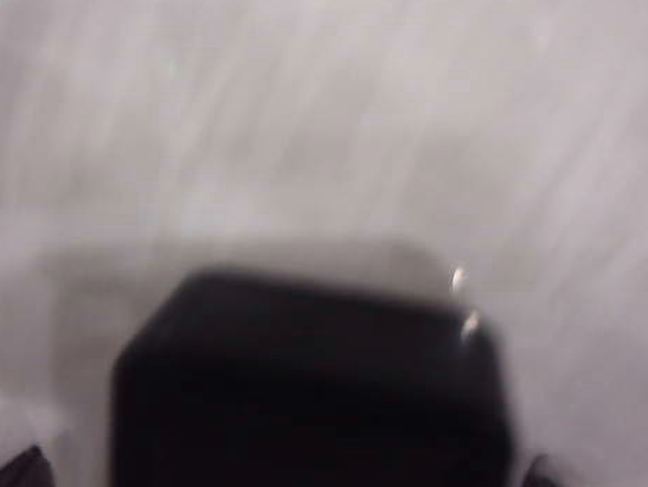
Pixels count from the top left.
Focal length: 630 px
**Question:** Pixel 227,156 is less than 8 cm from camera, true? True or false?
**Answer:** False

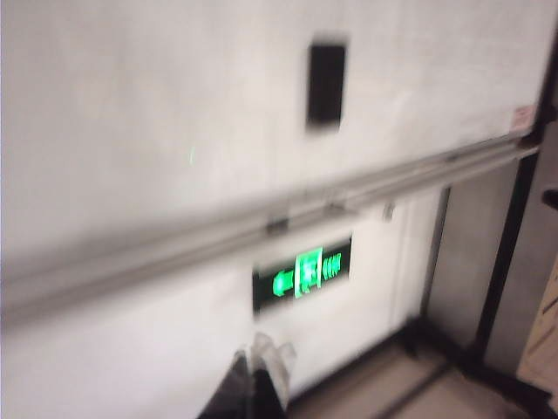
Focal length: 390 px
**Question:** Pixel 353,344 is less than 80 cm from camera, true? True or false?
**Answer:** False

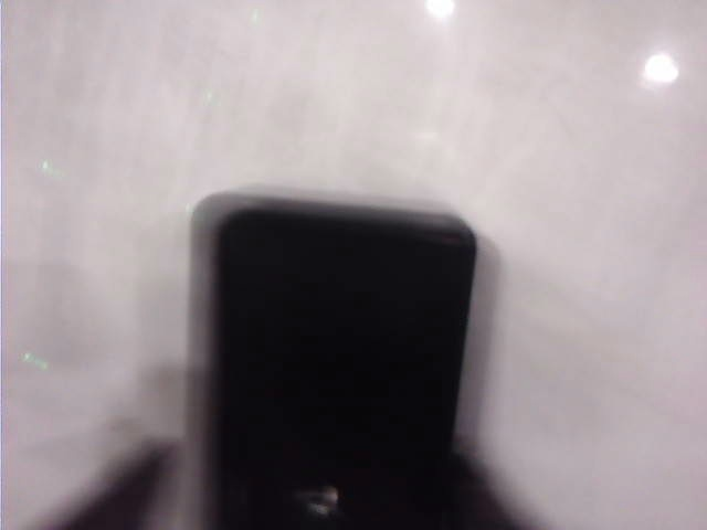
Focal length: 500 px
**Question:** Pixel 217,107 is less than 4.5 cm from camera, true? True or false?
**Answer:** False

